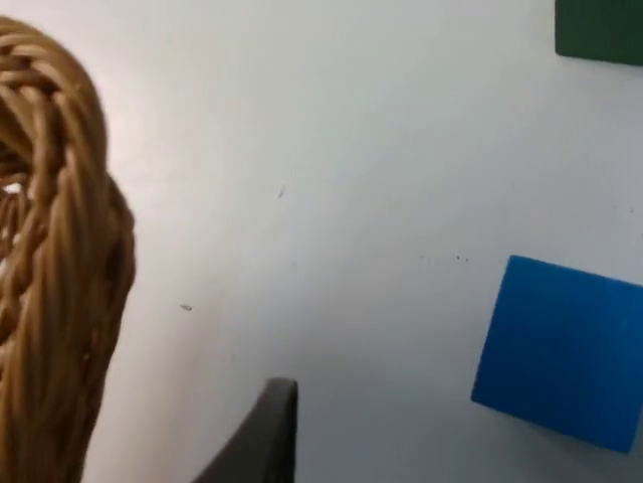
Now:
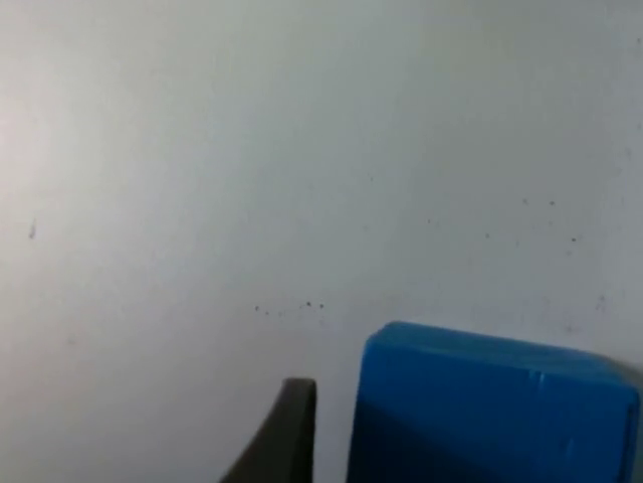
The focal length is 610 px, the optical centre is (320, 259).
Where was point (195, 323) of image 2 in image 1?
[375, 261]
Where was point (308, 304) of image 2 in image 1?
[458, 257]
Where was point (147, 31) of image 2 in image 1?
[371, 75]
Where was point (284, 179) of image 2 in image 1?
[450, 176]
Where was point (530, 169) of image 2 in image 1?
[620, 187]
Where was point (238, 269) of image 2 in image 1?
[410, 230]
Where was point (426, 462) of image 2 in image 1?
[535, 323]
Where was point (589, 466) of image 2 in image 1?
[632, 332]
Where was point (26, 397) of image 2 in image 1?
[253, 297]
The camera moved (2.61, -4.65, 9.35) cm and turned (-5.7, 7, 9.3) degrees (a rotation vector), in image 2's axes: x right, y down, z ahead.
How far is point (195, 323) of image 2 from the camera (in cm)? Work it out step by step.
Match in image 1: (375, 261)
Lens distortion: small
With the camera's turn undone = (375, 261) rotated by (5.7, -7, -9.3) degrees = (295, 198)
Parallax in y = 198 − 323 = -125 px
Pixels from centre = 198 − 259 = -61 px
Depth = (focal length × move down − pixels from centre × move ahead) ÷ parallax = (610 × (-4.65) − (-61) × 9.35) ÷ (-125) = (-2836.5 − (-570.35)) ÷ (-125) = -2266.15 ÷ (-125) = 18.1 cm
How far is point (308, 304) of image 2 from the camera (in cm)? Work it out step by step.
Match in image 1: (458, 257)
Lens distortion: small
With the camera's turn undone = (458, 257) rotated by (5.7, -7, -9.3) degrees = (375, 181)
Parallax in y = 181 − 304 = -123 px
Pixels from centre = 181 − 259 = -78 px
Depth = (focal length × move down − pixels from centre × move ahead) ÷ parallax = (610 × (-4.65) − (-78) × 9.35) ÷ (-123) = (-2836.5 − (-729.3)) ÷ (-123) = -2107.2 ÷ (-123) = 17.1 cm
